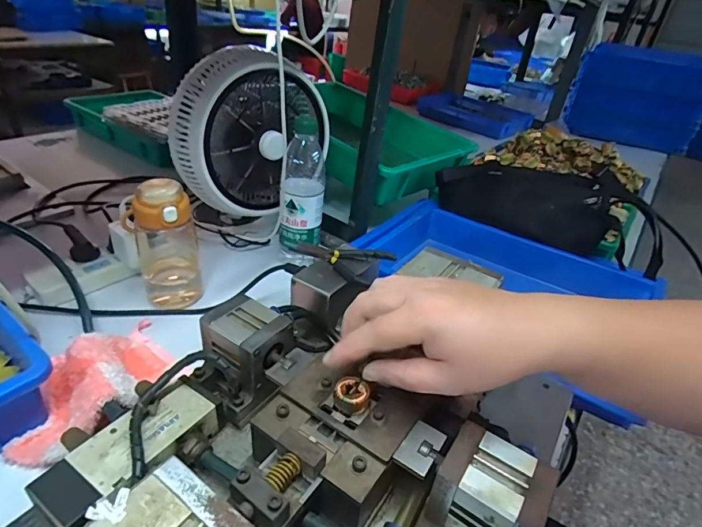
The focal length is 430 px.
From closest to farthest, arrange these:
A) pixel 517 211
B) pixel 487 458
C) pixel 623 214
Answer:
pixel 487 458 < pixel 517 211 < pixel 623 214

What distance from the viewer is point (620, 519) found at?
3.626 ft

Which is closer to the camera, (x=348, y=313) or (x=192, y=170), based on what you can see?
(x=348, y=313)

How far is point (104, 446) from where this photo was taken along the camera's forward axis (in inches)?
12.46

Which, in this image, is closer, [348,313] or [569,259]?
[348,313]

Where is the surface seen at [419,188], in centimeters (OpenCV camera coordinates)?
(13.6, -14.8, 85.0)

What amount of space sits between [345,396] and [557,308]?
165mm

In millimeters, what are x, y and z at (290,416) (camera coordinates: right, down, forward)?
(-46, 117, 327)

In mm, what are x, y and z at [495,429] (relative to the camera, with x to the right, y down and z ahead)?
(119, 136, 351)

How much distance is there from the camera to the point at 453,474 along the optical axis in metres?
0.273

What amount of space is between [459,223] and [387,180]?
0.151 m

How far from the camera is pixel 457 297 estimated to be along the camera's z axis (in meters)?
0.289

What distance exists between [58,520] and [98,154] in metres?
1.001

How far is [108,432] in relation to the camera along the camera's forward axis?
32.8 centimetres

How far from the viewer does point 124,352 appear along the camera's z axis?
0.472 meters

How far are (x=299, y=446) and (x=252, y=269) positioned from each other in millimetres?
464

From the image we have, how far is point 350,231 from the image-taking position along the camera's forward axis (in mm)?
745

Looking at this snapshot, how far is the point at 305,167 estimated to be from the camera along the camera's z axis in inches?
24.33

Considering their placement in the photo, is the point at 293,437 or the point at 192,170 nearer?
the point at 293,437

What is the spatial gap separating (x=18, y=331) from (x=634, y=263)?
1.010 m

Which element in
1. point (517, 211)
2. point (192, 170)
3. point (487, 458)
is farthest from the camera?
point (517, 211)

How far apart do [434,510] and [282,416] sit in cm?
12.6

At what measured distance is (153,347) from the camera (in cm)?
49.5
